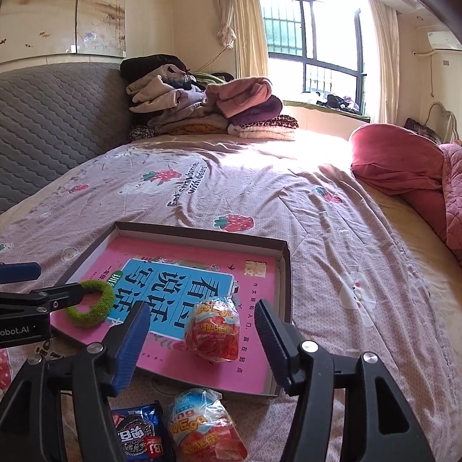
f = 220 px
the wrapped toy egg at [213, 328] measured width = 2.1 in.
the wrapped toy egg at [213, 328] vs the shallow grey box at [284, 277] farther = The shallow grey box.
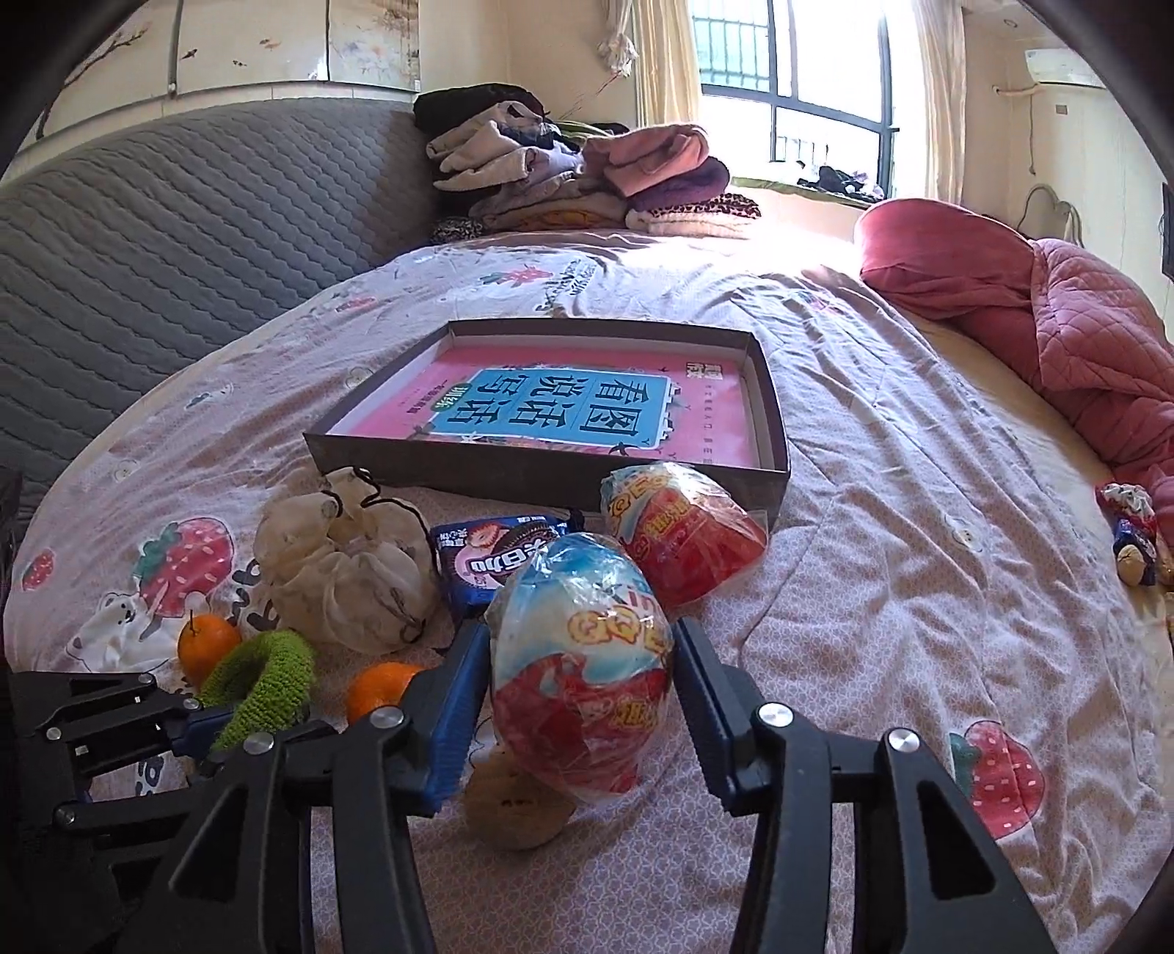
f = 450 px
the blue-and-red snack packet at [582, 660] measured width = 1.7 in.
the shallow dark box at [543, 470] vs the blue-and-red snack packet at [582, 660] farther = The shallow dark box.
